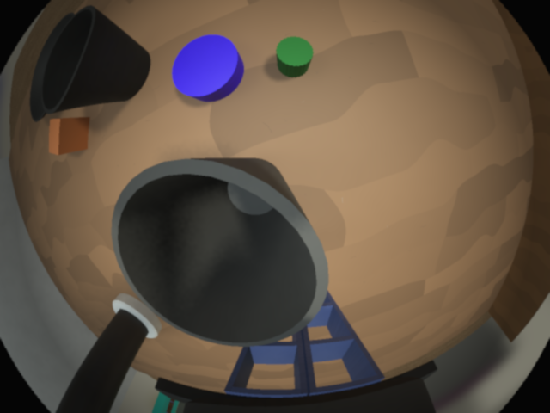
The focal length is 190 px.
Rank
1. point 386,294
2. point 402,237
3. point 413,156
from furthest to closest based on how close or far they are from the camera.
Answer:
point 386,294
point 402,237
point 413,156

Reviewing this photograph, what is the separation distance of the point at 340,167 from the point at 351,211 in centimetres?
3.7

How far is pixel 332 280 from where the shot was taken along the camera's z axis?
16.9cm

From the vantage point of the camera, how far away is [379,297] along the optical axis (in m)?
0.18

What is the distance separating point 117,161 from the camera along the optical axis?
5.35 inches

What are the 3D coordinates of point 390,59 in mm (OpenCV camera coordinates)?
(93, -118, 99)

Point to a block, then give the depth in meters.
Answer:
(76,137), 0.110 meters

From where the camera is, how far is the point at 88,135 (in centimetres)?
12.5

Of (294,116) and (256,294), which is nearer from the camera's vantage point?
(256,294)

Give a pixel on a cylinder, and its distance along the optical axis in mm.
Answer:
(208, 68), 93 mm

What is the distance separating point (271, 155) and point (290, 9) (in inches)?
4.90

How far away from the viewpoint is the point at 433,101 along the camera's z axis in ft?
0.35

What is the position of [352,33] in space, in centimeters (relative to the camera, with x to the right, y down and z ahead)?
(6.1, -13.5, 9.4)

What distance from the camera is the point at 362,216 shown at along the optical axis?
5.72 inches

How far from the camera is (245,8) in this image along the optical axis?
0.294 feet

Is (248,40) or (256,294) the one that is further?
(248,40)

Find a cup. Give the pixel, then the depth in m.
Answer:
[220, 249], 0.099 m

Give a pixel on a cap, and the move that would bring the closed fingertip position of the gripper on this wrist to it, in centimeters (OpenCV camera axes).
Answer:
[294, 56], offset (0.0, -11.9, -5.7)

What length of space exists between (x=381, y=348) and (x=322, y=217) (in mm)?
293

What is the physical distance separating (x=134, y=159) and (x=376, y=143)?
8.10 inches

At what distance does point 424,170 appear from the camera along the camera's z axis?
0.13 m
